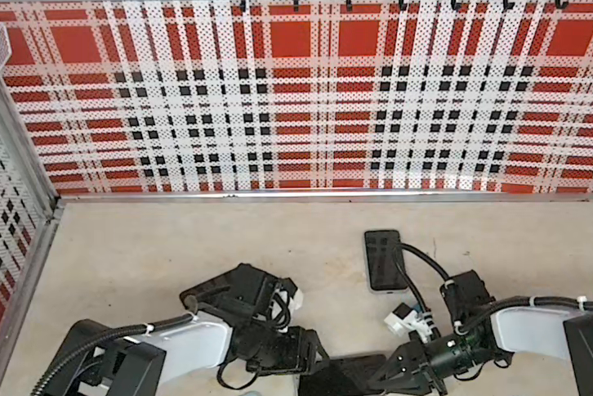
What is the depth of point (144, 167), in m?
1.236
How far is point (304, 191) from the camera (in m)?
1.282
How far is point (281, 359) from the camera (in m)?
0.872
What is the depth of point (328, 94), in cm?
110.4
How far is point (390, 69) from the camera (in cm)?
106.4
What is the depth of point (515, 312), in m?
0.720
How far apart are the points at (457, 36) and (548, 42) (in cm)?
15.6
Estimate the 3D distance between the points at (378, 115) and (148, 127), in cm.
44.5
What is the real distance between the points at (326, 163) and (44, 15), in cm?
57.6
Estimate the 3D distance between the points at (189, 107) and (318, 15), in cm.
30.1
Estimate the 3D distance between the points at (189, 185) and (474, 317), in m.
0.712
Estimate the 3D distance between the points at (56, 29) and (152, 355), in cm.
69.2
